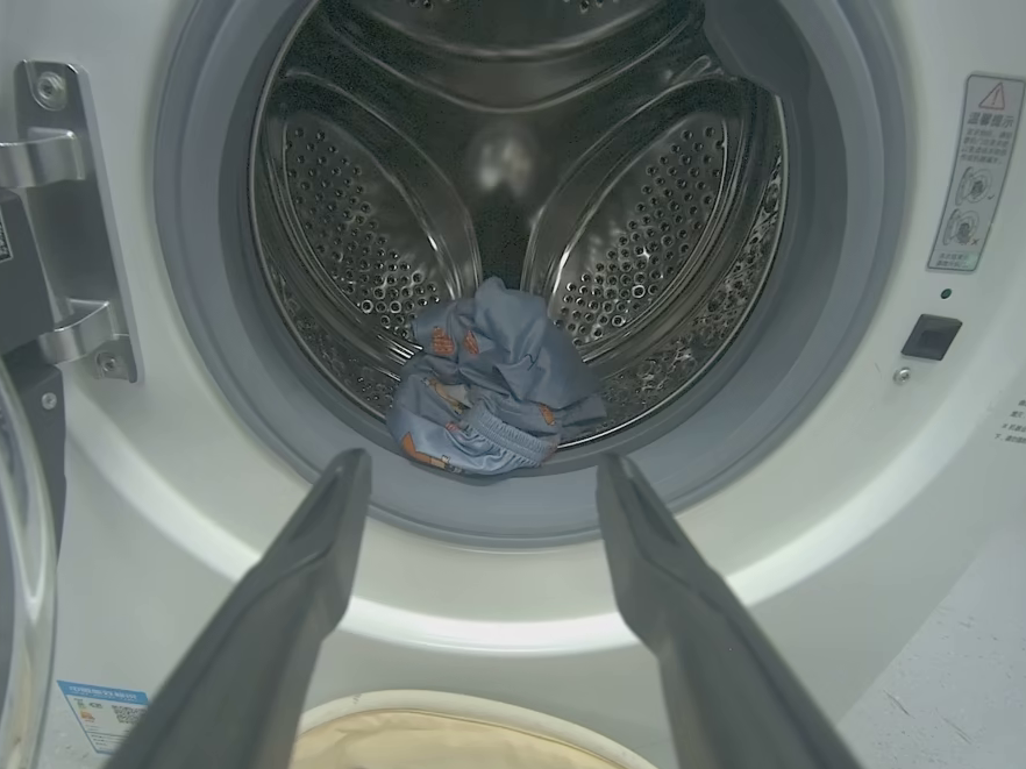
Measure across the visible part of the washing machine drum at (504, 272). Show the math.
True size ≈ 33.5 cm
Opposite edges: (170, 272), (882, 272)
Size in pixels = 882 − 170 = 712 px
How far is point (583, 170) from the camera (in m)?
0.582
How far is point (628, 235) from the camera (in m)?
0.611
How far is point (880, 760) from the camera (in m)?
0.591
